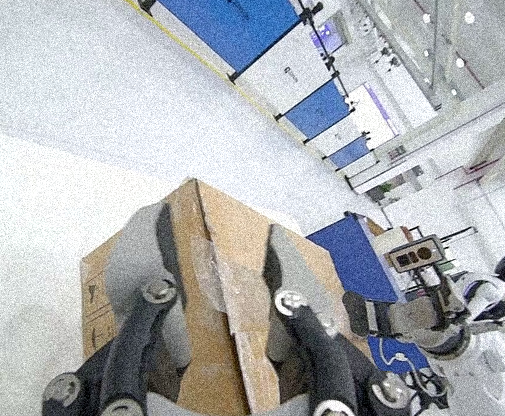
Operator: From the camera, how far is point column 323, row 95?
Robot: 4.74 m
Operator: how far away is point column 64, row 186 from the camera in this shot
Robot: 0.30 m
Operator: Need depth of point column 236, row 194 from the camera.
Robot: 2.36 m
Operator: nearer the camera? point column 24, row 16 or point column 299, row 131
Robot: point column 24, row 16
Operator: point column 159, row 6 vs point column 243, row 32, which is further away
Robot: point column 243, row 32
